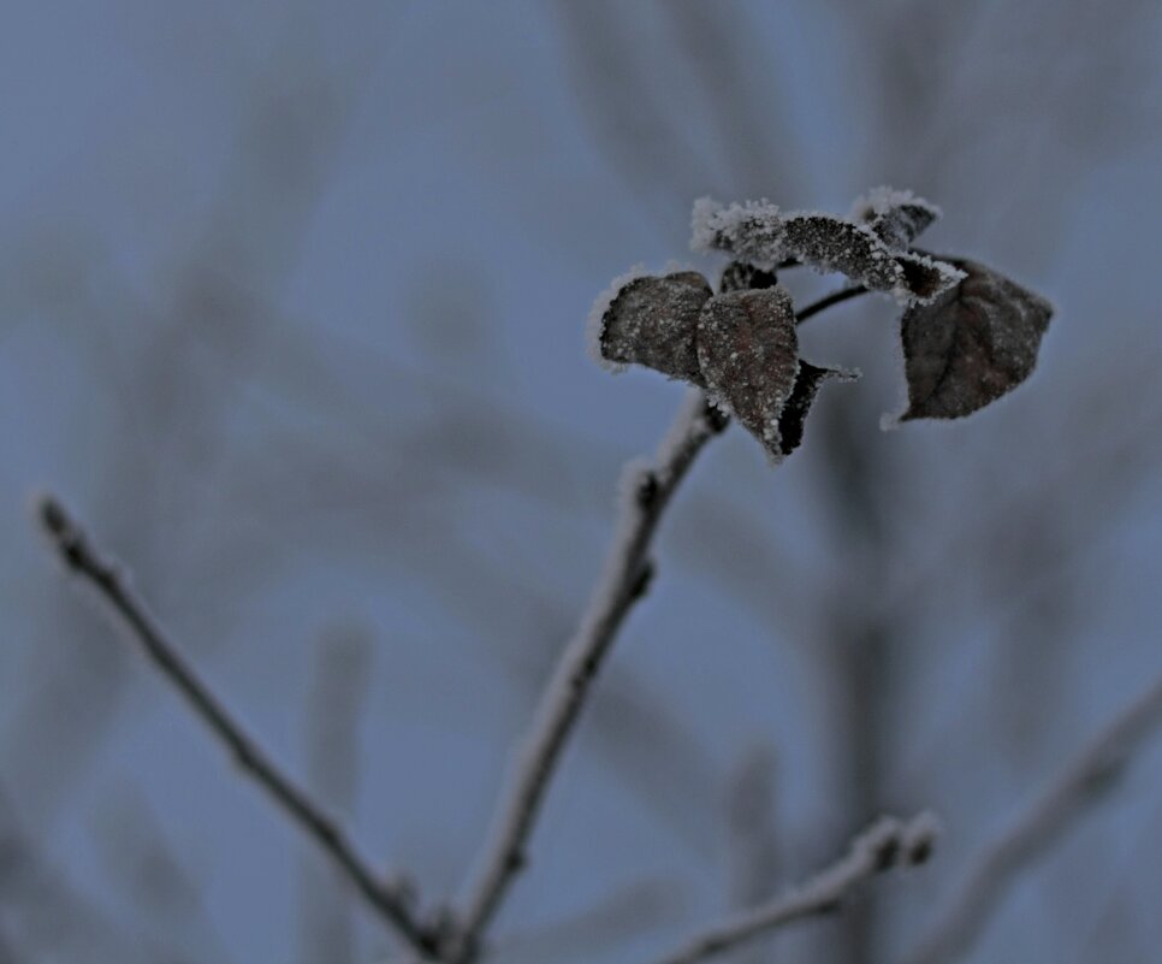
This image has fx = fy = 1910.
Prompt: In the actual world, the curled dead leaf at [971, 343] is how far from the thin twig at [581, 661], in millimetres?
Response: 109mm

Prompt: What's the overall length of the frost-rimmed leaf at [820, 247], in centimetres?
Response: 4.5cm

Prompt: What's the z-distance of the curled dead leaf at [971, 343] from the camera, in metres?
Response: 0.338m

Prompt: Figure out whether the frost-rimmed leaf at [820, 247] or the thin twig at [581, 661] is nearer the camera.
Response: the frost-rimmed leaf

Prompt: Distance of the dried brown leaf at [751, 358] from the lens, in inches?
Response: 12.1in

